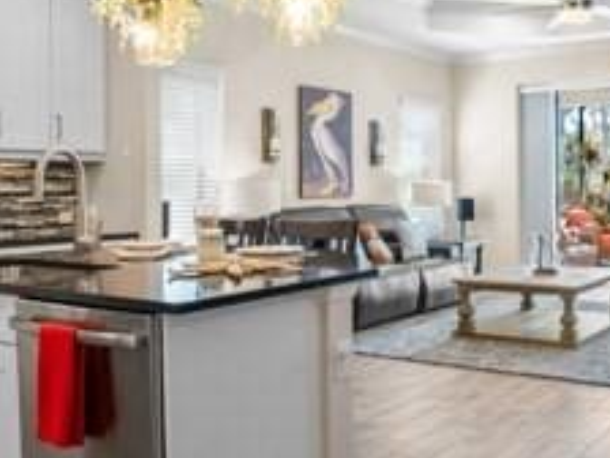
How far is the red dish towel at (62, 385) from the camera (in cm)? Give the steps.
Opposite edges: (60, 322), (59, 448)
Actual size ≈ 36.0 cm
Size in pixels = √((60 − 59)² + (448 − 322)²) = 126 px
Focal length ≈ 770 px
Depth = focal length × actual size / size in pixels = 770 × 36.0 / 126 = 220.0 cm
